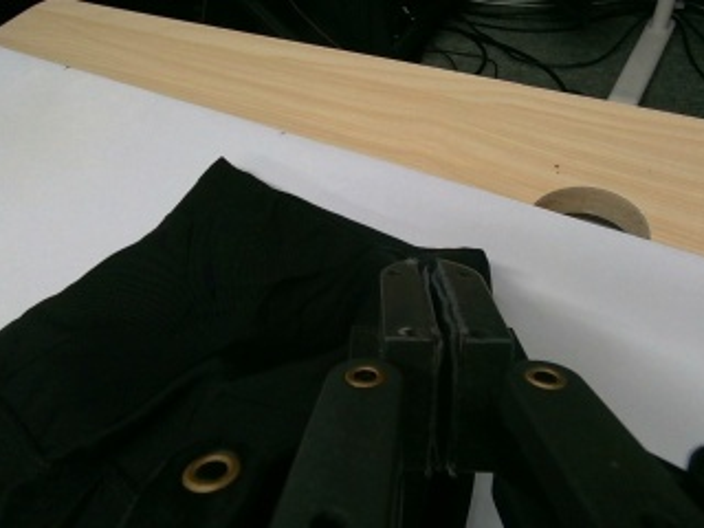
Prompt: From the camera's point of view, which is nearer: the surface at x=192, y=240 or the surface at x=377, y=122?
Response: surface at x=192, y=240

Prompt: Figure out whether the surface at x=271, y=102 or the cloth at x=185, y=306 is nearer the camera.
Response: cloth at x=185, y=306

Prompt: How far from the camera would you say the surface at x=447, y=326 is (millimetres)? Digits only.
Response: 84

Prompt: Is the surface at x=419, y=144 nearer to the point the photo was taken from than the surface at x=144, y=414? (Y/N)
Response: N.

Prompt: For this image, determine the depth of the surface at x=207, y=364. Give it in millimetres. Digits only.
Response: 155

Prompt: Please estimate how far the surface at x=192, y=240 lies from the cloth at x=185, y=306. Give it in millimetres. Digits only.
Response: 32

